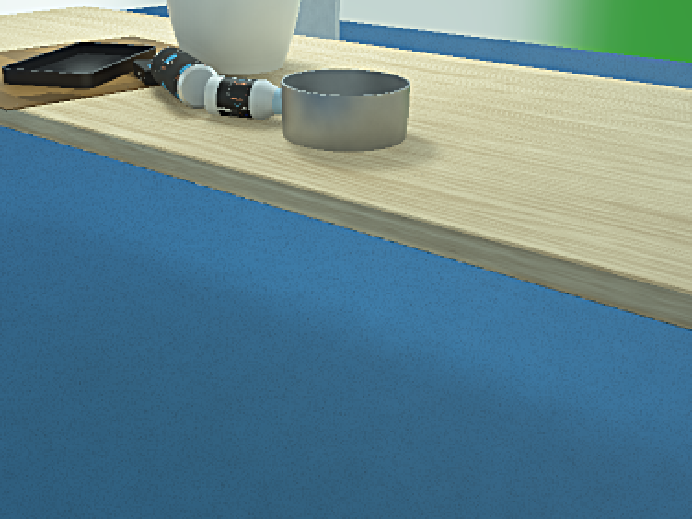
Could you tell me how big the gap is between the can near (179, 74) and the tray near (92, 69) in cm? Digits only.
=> 6.8
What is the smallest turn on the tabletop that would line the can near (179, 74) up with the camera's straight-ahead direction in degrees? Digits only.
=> 27
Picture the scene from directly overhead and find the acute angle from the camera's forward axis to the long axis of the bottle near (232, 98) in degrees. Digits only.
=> 73
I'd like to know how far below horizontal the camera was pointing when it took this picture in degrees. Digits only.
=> 24
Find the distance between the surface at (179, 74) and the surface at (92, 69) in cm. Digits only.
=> 26.4
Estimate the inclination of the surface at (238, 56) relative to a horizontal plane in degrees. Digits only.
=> 72
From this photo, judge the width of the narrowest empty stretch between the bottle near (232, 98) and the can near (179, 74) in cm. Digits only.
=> 1.0
